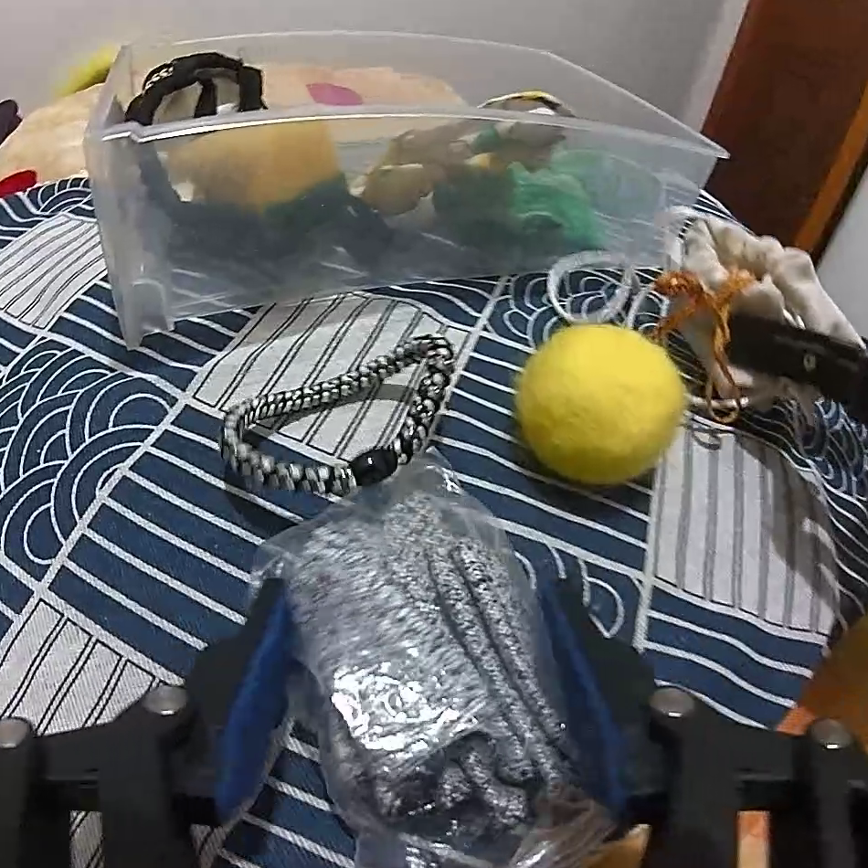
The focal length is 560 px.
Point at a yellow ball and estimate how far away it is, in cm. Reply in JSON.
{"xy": [600, 407], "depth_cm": 13.7}
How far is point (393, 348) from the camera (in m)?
0.185
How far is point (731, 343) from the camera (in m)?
0.171
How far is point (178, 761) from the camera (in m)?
0.066
